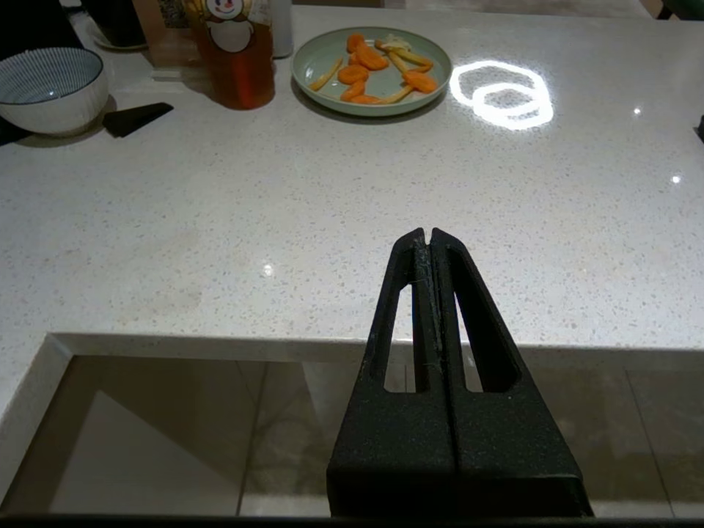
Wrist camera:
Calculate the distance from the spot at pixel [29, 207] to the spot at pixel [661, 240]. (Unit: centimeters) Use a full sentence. The actual distance between the spot at pixel [29, 207] and the spot at pixel [661, 240] is close to 59.7 centimetres.
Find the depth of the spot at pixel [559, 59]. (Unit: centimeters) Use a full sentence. The spot at pixel [559, 59] appears at a camera distance of 65.3 centimetres.
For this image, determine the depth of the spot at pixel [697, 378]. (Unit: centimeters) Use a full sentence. The distance from the camera to the spot at pixel [697, 378] is 124.2 centimetres.
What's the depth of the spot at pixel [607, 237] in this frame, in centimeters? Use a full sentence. In this image, the depth of the spot at pixel [607, 237] is roughly 43.3 centimetres.
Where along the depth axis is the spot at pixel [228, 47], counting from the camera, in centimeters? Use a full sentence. From where the picture was taken, the spot at pixel [228, 47] is about 50.4 centimetres away.
